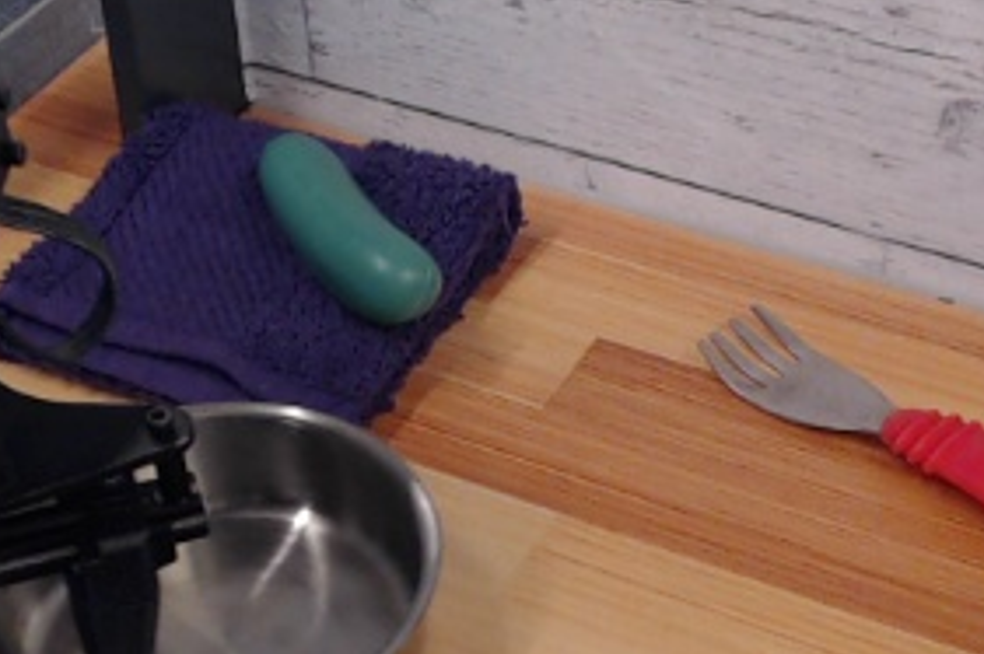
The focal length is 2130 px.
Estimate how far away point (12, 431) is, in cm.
42.5
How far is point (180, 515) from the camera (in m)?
0.433
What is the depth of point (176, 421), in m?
0.425
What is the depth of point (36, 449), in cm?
42.1
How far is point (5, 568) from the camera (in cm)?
42.7
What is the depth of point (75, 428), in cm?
42.5
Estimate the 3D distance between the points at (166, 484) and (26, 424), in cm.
3.0
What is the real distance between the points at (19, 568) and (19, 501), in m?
0.023
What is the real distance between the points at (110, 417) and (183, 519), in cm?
2.5
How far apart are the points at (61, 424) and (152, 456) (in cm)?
2.2
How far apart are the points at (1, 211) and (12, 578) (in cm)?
8.2
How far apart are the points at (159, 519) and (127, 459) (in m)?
0.019
